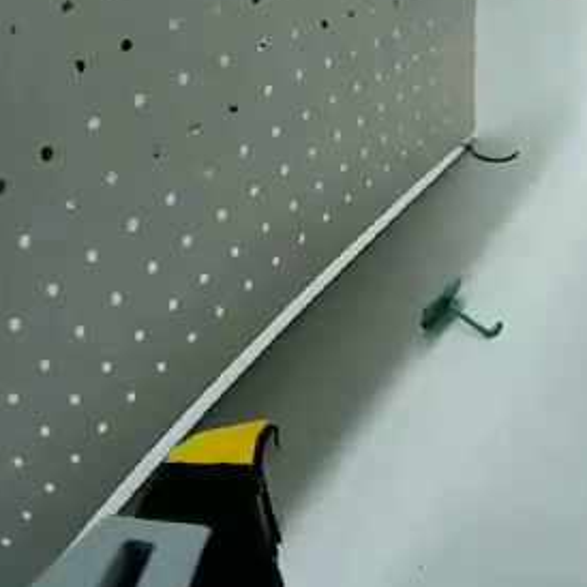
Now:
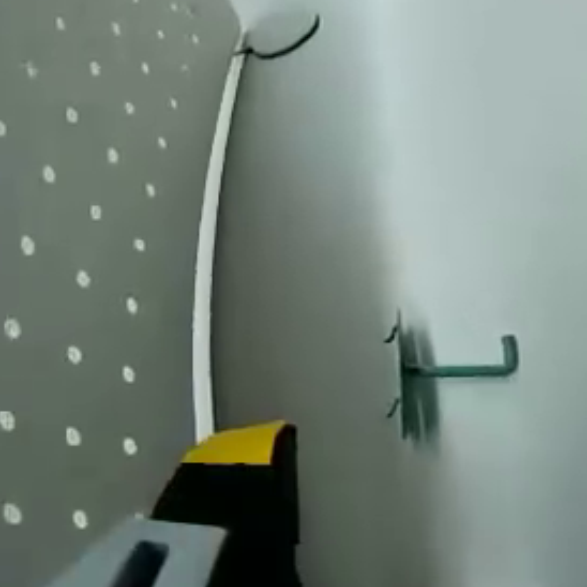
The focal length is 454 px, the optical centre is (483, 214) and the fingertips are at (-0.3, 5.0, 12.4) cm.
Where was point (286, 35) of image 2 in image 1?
[496, 151]
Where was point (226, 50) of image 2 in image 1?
[456, 138]
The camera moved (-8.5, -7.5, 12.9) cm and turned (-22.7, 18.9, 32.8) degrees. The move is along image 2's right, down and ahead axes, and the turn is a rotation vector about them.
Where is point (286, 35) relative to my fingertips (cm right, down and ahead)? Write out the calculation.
Match in image 1: (496, 151)
Lens distortion: too large to triangulate
Depth by eye ≈ 26.8 cm
Right of the camera ≈ -13.3 cm
Down from the camera ≈ -12.0 cm
From the fingertips = (right, down, depth) − fingertips = (-13.3, -12.0, 26.8) − (-0.3, 5.0, 12.4) = (-13.0, -17.0, 14.4) cm
Between the fingers? no
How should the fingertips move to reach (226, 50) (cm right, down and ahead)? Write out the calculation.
Match in image 1: (456, 138)
Lens distortion: too large to triangulate
Depth by eye ≈ 24.1 cm
Right of the camera ≈ -16.4 cm
Down from the camera ≈ -10.4 cm
From the fingertips = (right, down, depth) − fingertips = (-16.4, -10.4, 24.1) − (-0.3, 5.0, 12.4) = (-16.1, -15.4, 11.7) cm
Between the fingers? no
